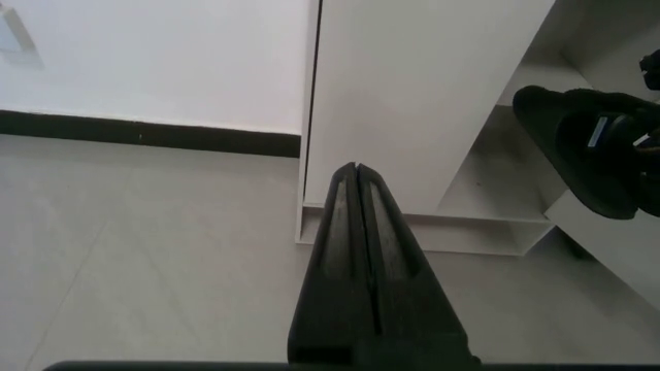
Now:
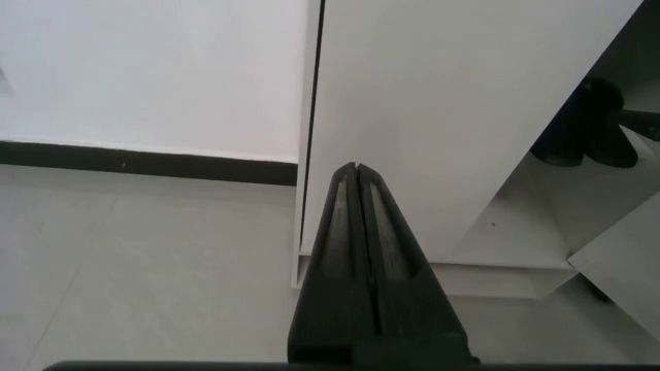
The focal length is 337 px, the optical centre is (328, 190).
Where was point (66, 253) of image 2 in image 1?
[91, 213]
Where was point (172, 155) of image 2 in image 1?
[186, 127]
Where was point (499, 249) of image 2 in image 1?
[482, 205]
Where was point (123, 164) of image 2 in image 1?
[140, 136]
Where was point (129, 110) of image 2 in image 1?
[148, 84]
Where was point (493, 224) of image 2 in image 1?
[477, 183]
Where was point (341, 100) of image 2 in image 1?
[343, 52]
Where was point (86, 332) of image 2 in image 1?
[113, 279]
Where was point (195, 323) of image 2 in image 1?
[210, 272]
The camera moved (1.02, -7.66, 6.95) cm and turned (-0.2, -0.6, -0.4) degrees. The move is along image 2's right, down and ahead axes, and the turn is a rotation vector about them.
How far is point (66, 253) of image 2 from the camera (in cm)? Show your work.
Same point in image 1: (91, 213)
Lens distortion: small
Without the rotation = (91, 213) rotated by (0.2, 0.6, 0.4) degrees = (96, 210)
Parallax in y = 210 − 253 = -43 px
Pixels from centre = 210 − 190 = 20 px
Depth = (focal length × move down − pixels from centre × move ahead) / parallax = (337 × (-7.66) − 20 × 6.95) / (-43) = (-2581.42 − 139) / (-43) = -2720.42 / (-43) = 63.3 cm
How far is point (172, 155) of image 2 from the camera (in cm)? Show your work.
Same point in image 1: (186, 127)
Lens distortion: small
Without the rotation = (186, 127) rotated by (0.2, 0.6, 0.4) degrees = (190, 125)
Parallax in y = 125 − 155 = -30 px
Pixels from centre = 125 − 190 = -65 px
Depth = (focal length × move down − pixels from centre × move ahead) / parallax = (337 × (-7.66) − (-65) × 6.95) / (-30) = (-2581.42 − (-451.75)) / (-30) = -2129.67 / (-30) = 71.0 cm
